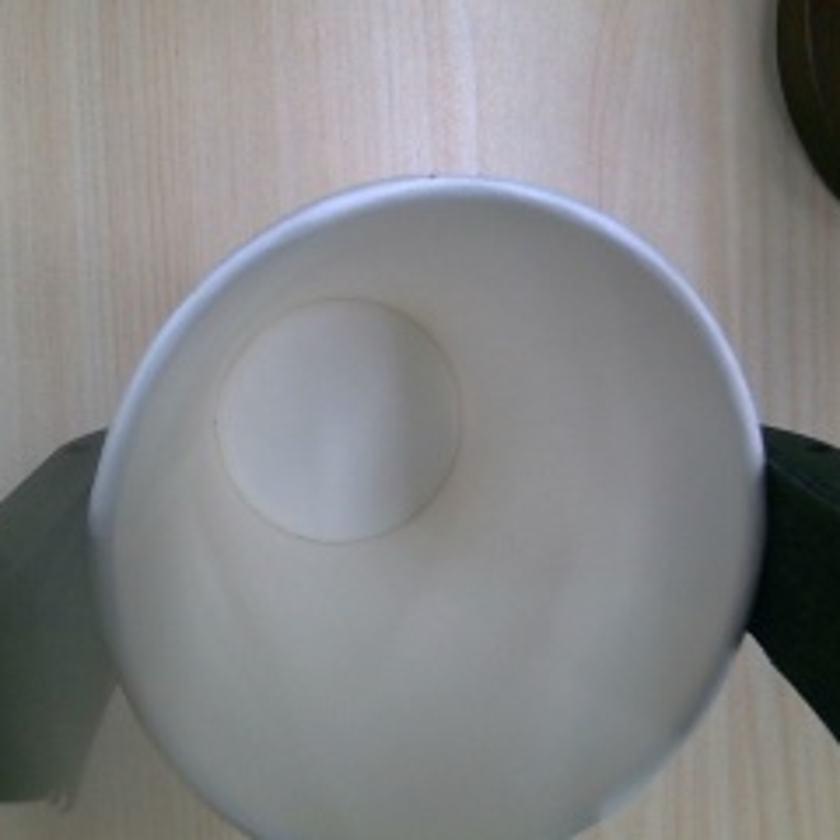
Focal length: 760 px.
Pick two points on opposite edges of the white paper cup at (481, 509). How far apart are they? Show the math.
True size ≈ 7.0 cm
Edges: (96, 509), (757, 509)
Apparent size = 757 - 96 = 661 px
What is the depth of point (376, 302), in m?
0.151
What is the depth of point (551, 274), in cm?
9.0
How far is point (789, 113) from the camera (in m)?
0.179
